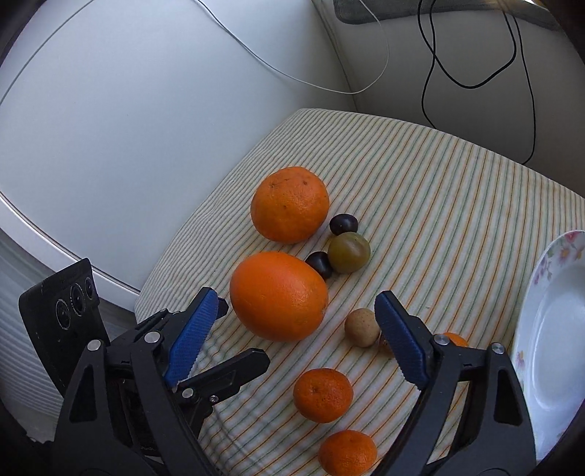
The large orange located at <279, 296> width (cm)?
Close to 6.7 centimeters.
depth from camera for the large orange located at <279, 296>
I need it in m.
Around 0.133 meters.
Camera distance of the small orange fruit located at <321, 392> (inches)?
4.3 inches from the camera.
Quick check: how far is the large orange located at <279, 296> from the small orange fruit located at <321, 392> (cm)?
The distance is about 6.7 centimeters.
